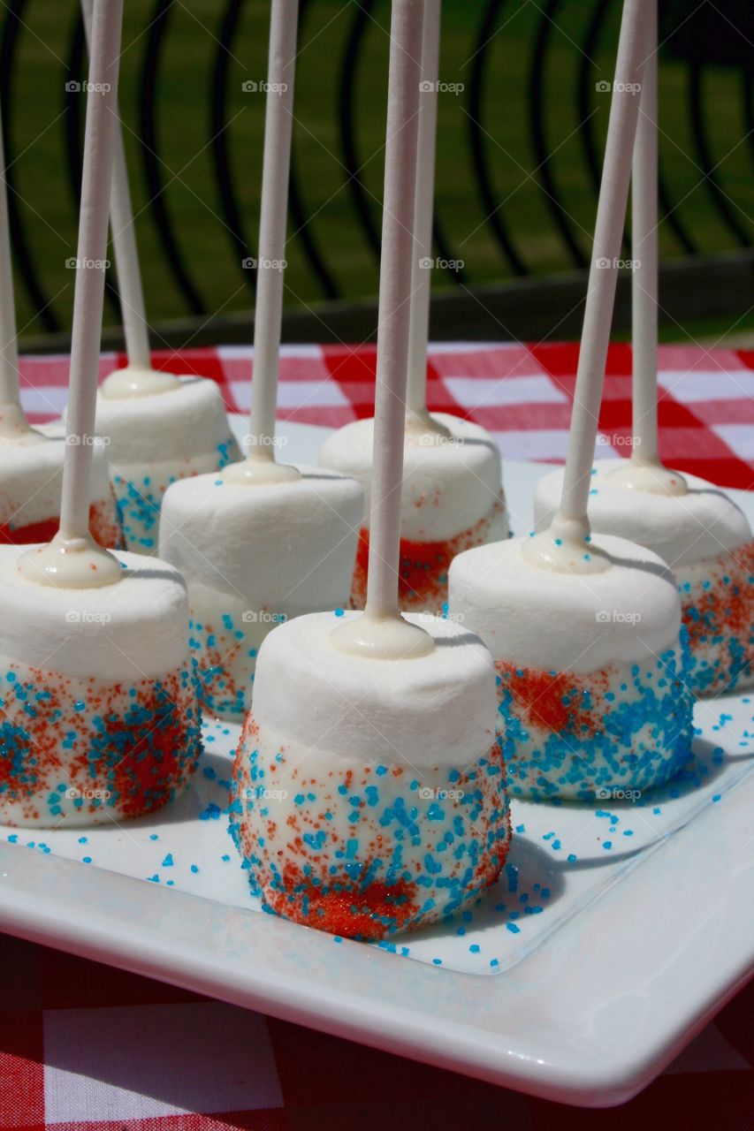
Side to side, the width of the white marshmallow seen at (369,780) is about 1.2 inches.
